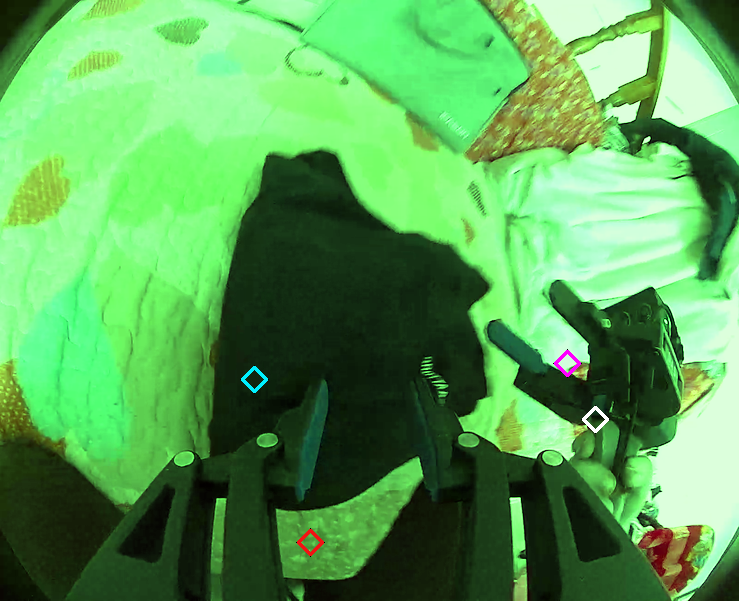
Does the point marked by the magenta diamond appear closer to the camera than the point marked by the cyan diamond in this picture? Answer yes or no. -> No.
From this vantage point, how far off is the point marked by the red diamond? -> 160 millimeters from the camera.
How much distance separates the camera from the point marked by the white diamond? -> Roughly 150 millimeters from the viewpoint.
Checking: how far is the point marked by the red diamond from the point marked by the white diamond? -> They're about 233 millimeters apart.
